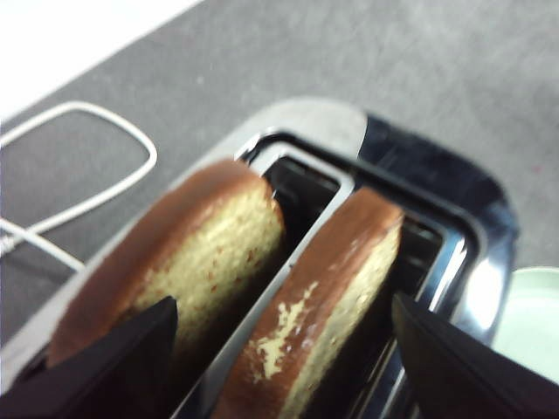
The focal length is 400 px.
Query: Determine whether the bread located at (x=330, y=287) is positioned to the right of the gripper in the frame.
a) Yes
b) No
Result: a
